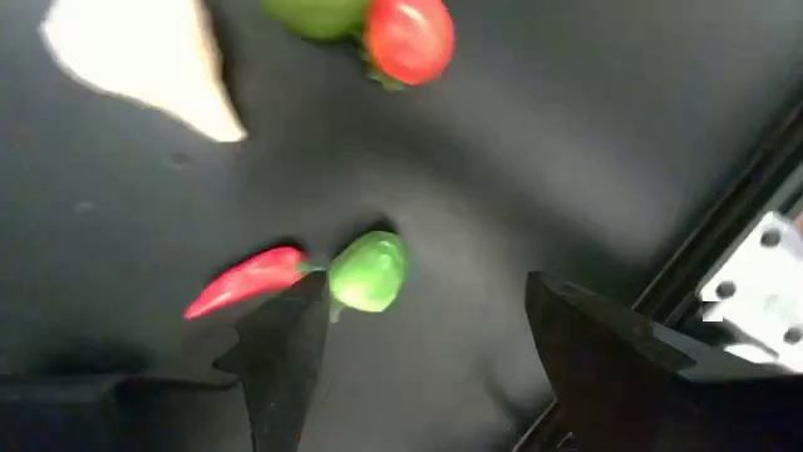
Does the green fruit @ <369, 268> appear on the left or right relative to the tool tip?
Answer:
For the green fruit @ <369, 268>, it's left.
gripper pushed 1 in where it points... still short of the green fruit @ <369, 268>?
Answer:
yes
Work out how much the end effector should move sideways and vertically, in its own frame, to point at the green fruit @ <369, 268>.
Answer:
You'd move 0.9 in left and 0.8 in down.
